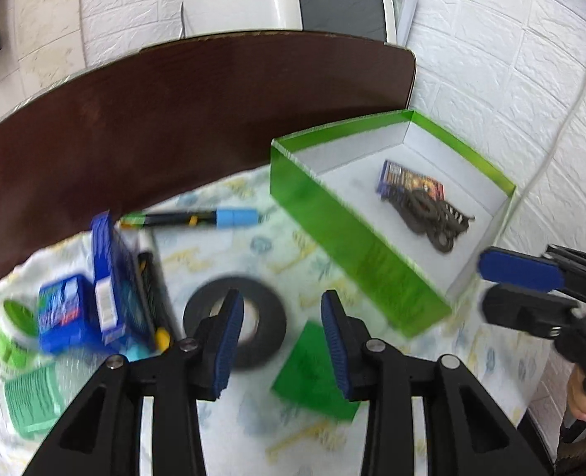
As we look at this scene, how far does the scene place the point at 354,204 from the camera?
0.924 ft

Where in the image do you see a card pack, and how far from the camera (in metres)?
(411,180), 0.296 metres

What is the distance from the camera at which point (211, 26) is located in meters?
0.311

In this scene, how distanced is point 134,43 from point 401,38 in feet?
2.042

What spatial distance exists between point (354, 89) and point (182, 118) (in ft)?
0.676

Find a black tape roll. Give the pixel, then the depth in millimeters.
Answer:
[260,314], 176 millimeters

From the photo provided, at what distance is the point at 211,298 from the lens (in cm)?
17.9

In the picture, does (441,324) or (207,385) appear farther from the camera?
(441,324)

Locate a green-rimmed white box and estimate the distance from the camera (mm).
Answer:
[350, 239], 196 mm

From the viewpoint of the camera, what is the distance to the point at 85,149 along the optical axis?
146 millimetres

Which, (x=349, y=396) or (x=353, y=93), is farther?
(x=353, y=93)

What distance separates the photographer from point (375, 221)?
0.883ft

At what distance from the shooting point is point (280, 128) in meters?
0.255

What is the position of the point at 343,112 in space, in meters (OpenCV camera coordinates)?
(0.064, -0.157, 0.284)

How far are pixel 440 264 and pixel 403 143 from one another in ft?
0.812

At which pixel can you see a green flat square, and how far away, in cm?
[313,380], 13.8 cm

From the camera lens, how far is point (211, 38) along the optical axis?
0.147m

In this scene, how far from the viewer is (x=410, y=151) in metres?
0.382

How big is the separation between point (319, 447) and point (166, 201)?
25.5 cm

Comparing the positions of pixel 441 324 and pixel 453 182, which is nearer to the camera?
pixel 441 324

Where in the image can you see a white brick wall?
(512, 85)

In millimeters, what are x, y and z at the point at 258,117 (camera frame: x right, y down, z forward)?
(-33, -119, 229)

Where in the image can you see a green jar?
(10, 339)
